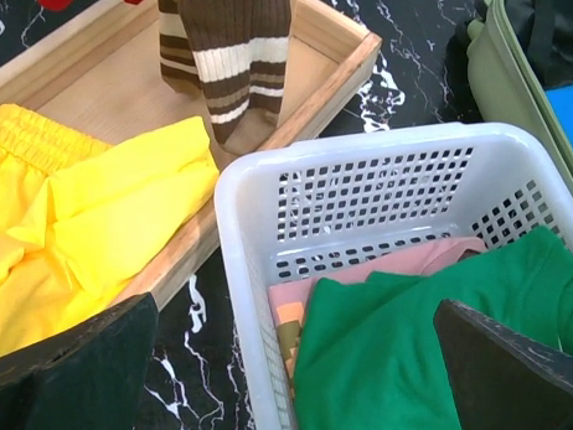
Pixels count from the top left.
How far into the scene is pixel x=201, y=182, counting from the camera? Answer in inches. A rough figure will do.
14 in
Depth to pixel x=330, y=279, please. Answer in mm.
383 mm
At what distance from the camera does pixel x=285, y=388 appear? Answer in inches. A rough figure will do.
13 in
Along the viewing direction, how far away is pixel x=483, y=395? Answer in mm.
110 mm
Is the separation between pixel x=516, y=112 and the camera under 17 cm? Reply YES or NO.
NO
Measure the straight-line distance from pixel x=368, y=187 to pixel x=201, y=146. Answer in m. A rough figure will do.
0.14 m
